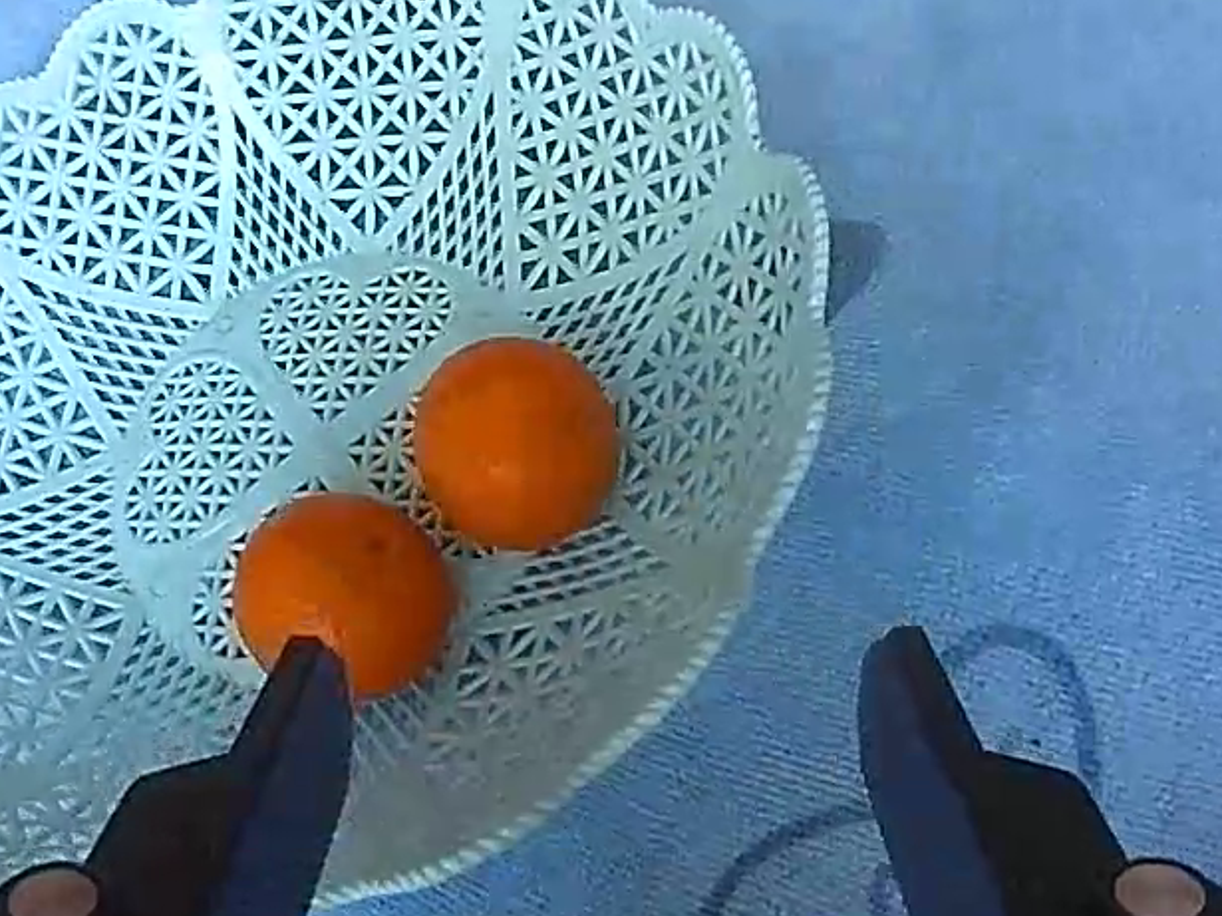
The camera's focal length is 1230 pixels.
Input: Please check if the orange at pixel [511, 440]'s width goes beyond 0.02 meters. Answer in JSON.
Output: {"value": true}
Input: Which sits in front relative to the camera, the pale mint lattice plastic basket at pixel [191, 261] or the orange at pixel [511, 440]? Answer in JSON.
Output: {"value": "orange"}
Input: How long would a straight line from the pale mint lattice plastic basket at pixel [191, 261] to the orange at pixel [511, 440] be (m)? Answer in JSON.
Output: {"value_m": 0.115}
